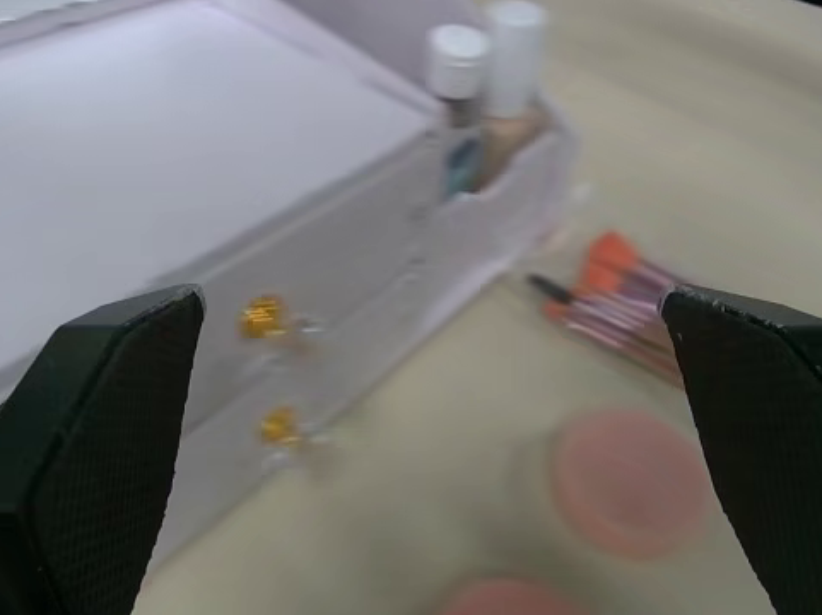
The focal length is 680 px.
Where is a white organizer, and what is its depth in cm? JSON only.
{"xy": [228, 135], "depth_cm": 19.7}
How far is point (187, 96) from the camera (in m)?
0.211
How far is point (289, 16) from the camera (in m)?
0.241
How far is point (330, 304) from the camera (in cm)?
21.3
